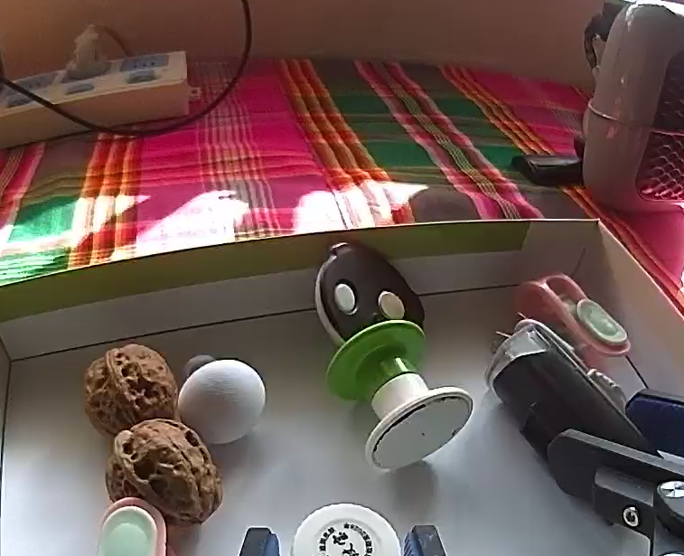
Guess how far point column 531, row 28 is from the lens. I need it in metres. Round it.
It's 0.48 metres away.
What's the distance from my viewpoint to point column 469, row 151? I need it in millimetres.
Approximately 343 millimetres.
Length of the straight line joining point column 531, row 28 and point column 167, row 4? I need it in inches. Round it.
Roughly 13 inches.
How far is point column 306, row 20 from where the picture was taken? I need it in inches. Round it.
Its depth is about 17 inches.
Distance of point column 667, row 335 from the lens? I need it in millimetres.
The camera is 188 millimetres from point column 667, row 335.
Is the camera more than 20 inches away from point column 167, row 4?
No.
